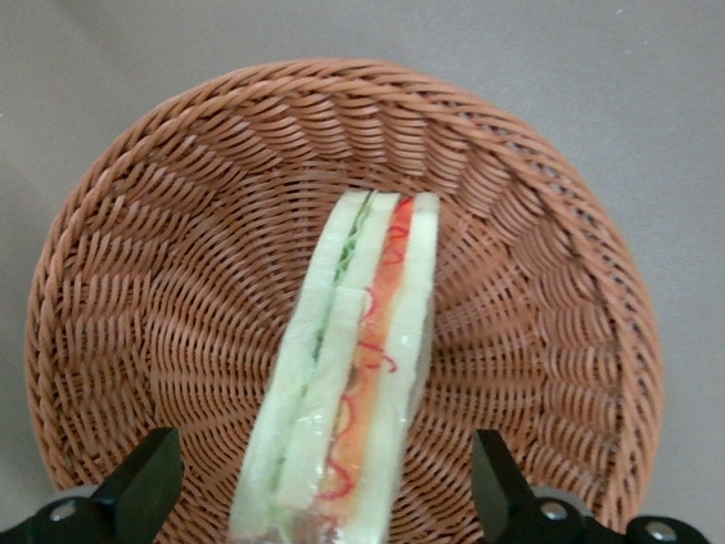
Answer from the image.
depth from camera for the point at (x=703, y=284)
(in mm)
Approximately 242 millimetres
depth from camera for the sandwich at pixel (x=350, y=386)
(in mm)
Approximately 170 millimetres
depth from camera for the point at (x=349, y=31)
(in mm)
Approximately 254 millimetres
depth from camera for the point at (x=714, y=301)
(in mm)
Approximately 242 millimetres
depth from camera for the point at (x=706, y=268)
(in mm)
Approximately 241 millimetres
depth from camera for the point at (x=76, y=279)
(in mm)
Approximately 246 millimetres
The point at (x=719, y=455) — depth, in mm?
Approximately 251 millimetres
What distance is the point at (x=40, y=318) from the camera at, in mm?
Approximately 242 millimetres
